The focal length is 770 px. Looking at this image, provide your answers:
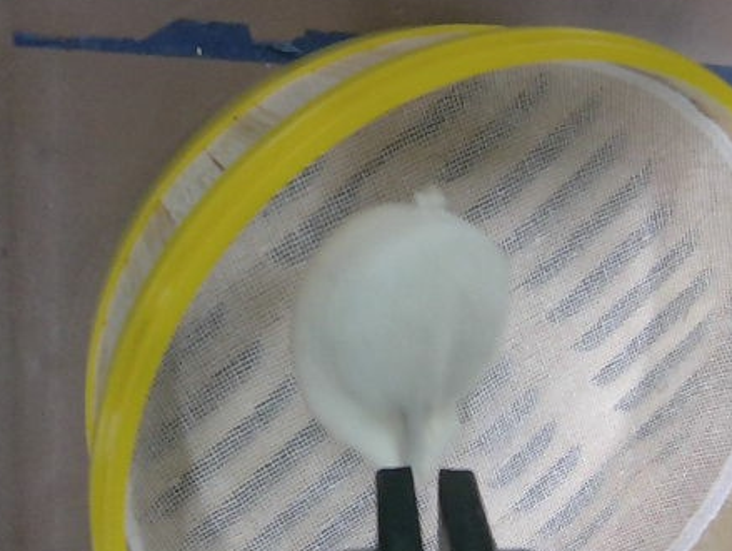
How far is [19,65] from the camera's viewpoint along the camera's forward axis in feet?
0.644

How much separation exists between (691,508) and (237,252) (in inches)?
7.01

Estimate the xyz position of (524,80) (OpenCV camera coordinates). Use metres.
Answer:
(0.040, -0.049, 0.194)

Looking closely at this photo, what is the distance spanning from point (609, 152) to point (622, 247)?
0.134 feet

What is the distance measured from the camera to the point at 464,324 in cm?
19.7

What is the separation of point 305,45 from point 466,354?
9.9 cm

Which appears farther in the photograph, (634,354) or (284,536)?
(634,354)

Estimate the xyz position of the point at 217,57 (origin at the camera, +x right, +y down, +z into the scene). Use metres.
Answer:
(-0.041, -0.061, 0.213)

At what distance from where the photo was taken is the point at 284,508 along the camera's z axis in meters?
0.214

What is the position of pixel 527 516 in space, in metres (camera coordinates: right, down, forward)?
(0.053, 0.078, 0.255)

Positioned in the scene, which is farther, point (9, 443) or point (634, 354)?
point (634, 354)

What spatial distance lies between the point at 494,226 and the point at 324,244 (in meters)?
0.052

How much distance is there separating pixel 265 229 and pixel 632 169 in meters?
0.108

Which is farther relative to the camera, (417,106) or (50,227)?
(50,227)

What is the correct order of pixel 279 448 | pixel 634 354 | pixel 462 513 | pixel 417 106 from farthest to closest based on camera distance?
pixel 634 354 → pixel 279 448 → pixel 417 106 → pixel 462 513

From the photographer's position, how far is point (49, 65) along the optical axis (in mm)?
199

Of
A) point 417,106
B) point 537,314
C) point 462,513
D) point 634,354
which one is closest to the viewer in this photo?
point 462,513

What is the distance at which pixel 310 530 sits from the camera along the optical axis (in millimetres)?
218

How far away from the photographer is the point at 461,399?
214 millimetres

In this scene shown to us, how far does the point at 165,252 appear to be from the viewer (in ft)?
0.480

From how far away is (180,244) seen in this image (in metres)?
0.145

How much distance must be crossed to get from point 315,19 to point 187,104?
0.144 feet

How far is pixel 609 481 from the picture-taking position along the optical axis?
264 millimetres
